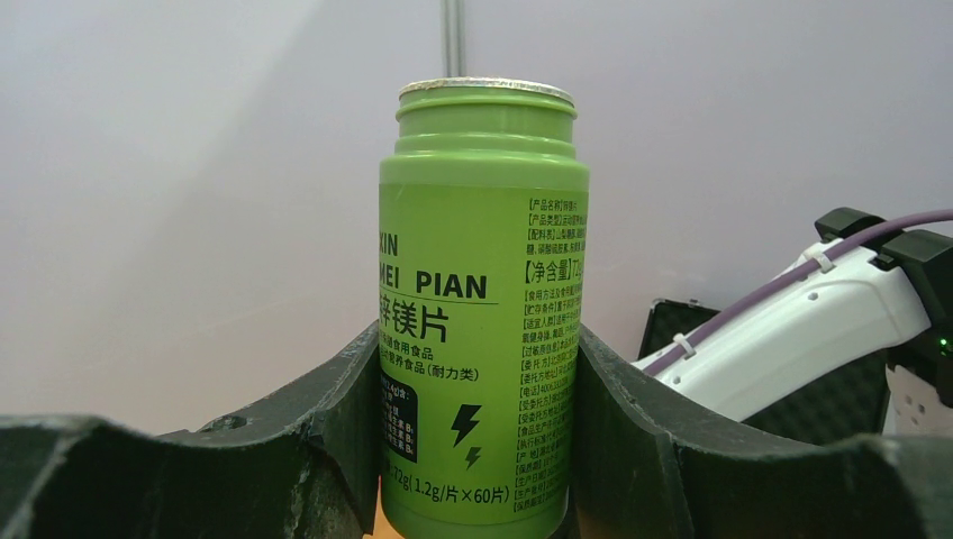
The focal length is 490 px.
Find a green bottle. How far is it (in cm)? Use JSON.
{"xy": [484, 179], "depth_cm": 9.3}
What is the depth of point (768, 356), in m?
0.29
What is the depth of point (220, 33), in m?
0.59
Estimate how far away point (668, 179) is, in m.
0.74
